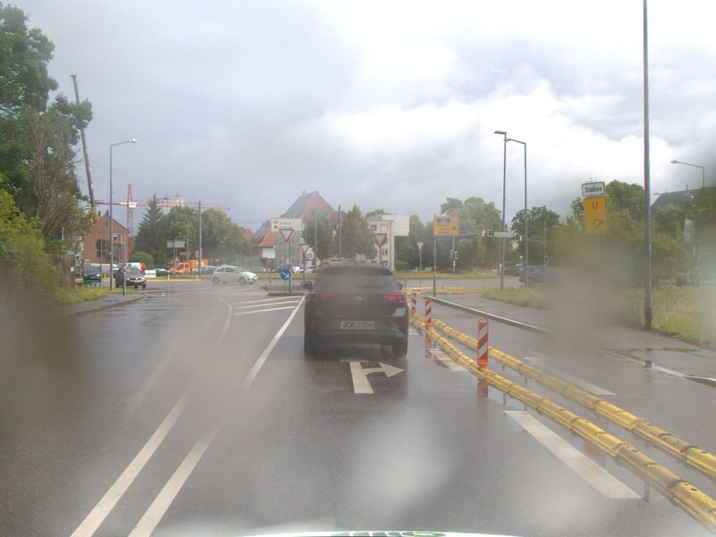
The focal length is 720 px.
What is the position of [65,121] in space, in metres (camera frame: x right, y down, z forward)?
(-15.36, -7.38, 37.74)

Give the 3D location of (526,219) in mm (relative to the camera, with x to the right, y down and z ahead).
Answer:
(4456, -1252, 19202)

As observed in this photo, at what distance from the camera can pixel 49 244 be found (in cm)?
3268

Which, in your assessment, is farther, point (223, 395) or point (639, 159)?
point (639, 159)

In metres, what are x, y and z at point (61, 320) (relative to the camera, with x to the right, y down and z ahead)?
(-9.05, 1.51, 21.96)

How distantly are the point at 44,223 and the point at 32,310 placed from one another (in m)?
9.44

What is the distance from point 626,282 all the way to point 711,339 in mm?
26490

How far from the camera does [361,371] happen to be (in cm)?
1050

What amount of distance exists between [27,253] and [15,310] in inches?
116

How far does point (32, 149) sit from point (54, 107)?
662 cm

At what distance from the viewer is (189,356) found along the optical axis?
12164mm

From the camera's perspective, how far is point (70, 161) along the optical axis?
33653 mm

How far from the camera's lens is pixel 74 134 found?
39653 mm

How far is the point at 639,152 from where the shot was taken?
59.9 feet

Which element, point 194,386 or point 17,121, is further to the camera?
point 17,121

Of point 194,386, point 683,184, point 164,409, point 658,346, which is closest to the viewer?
point 164,409

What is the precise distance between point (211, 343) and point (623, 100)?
11.8 m

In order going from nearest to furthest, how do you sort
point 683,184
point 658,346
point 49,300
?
point 658,346, point 683,184, point 49,300

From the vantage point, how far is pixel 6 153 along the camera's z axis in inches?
1216

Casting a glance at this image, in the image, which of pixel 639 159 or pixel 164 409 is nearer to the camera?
pixel 164 409

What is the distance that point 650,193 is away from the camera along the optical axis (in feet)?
59.9

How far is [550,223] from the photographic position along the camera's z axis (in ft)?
62.6

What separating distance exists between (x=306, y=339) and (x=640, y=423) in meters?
5.81
